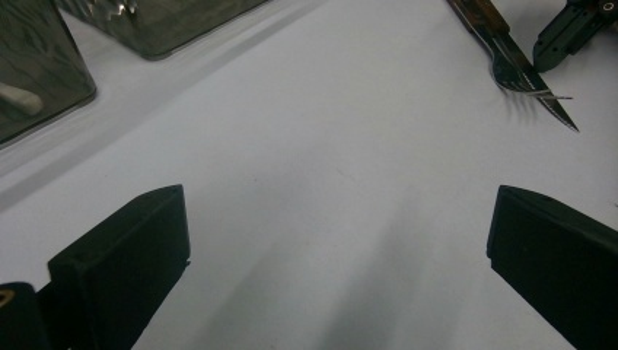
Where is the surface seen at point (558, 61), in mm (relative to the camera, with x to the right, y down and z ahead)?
(181, -82, 228)

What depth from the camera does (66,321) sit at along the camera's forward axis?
0.05 m

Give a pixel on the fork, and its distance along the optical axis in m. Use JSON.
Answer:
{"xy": [515, 75], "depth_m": 0.228}

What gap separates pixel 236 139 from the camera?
0.546 ft

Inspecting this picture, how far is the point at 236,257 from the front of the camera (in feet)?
0.43

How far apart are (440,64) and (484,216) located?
0.13 metres

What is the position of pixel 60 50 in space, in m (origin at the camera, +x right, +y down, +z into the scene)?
(-0.114, -0.057, 0.144)

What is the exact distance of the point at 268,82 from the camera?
0.20m

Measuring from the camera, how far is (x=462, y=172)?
17.2 centimetres

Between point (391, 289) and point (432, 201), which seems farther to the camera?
point (432, 201)

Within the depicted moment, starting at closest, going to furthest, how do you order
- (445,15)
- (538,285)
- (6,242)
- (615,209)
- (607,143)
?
(538,285), (6,242), (615,209), (607,143), (445,15)

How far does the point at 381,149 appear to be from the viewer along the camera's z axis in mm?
175

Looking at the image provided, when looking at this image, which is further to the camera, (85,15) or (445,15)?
(445,15)

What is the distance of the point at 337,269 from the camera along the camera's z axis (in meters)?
0.13

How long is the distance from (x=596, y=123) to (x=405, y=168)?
5.98 inches

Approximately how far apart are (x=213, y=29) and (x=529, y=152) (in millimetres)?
218

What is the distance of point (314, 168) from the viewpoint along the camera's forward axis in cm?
16.2

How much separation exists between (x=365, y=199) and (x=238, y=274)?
2.69 inches
